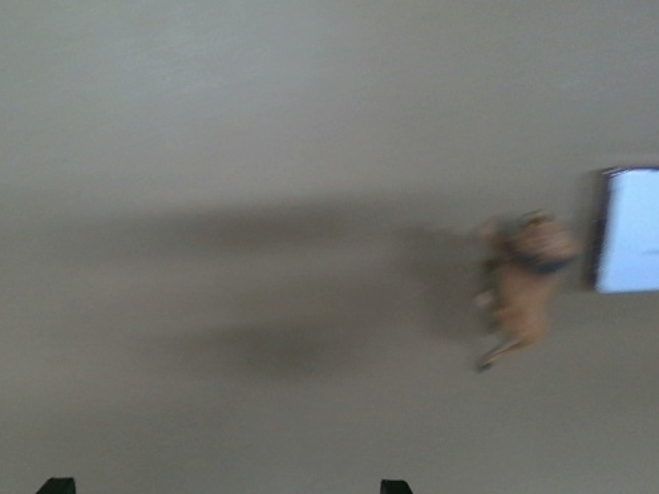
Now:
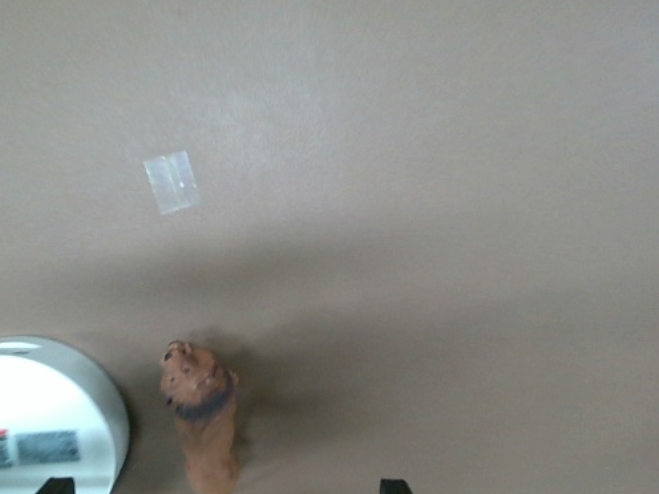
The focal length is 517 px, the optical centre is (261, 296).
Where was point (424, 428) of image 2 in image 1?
[51, 291]
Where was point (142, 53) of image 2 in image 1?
out of view
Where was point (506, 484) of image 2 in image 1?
[132, 352]
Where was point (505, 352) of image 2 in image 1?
[123, 229]
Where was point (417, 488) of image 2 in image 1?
[49, 345]
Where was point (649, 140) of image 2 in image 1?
[253, 39]
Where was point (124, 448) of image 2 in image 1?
out of view
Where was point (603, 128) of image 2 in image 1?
[209, 21]
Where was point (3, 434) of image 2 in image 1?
out of view
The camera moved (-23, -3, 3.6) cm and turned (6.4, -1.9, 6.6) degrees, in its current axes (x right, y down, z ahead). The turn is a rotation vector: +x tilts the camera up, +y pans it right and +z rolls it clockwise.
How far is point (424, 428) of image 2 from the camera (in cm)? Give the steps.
Match in image 1: (51, 291)
Lens distortion: small
Without the rotation = (51, 291) rotated by (-6.4, 1.9, -6.6) degrees = (73, 372)
Disparity in x = 73 - 424 = -351 px
Pixels from centre = 73 - 261 = -188 px
Depth = (focal length * move right - pixels from centre * move ahead) / disparity = (517 * (-23) - (-188) * 3.6) / (-351) = (-11891 - (-676.8)) / (-351) = -11214.2 / (-351) = 31.9 cm
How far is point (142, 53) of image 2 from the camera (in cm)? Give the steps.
Match in image 1: out of view, so can't triangulate
Depth ≈ 26.8 cm
